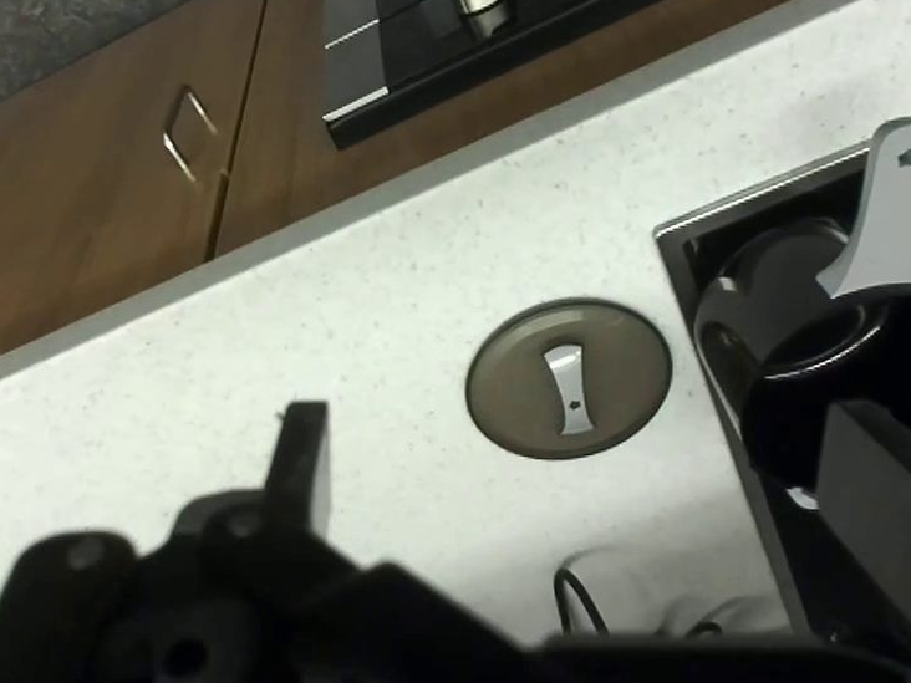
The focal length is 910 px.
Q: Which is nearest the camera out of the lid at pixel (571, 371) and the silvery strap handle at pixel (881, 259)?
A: the silvery strap handle
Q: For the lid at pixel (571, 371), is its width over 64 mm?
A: yes
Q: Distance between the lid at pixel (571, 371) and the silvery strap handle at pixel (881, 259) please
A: approx. 0.163 m
